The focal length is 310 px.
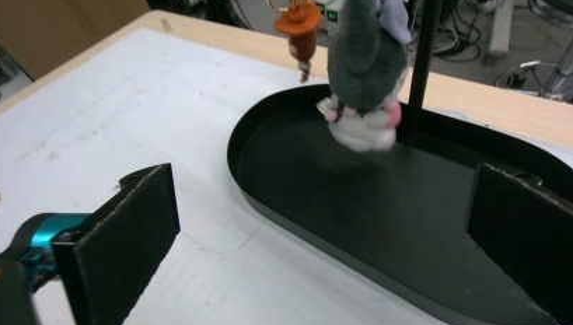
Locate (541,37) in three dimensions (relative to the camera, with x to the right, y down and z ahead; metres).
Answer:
(1.112, -0.547, 1.315)

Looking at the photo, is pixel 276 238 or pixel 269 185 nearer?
pixel 276 238

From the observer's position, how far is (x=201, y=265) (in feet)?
0.830

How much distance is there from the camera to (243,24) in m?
1.333

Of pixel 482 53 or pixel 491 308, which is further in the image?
pixel 482 53

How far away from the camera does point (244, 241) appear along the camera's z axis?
0.260 m

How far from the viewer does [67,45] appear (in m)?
1.620

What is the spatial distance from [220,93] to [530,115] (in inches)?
13.90

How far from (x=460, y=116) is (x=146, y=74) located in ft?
1.409

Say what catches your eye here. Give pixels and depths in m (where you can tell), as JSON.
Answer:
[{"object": "black upright post", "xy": [419, 63], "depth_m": 0.228}, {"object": "black oval tray", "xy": [272, 198], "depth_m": 0.281}, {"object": "small orange charm", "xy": [300, 27]}]

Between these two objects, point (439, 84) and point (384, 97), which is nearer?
point (384, 97)

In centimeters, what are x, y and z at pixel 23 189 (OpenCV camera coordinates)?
(-30.2, 3.1, 34.7)

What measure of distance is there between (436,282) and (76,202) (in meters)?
0.349

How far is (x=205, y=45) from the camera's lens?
0.482m

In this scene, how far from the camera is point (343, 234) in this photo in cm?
24.8

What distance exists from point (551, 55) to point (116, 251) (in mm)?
1687

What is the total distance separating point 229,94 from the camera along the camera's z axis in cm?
39.2

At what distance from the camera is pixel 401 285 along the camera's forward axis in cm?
19.2
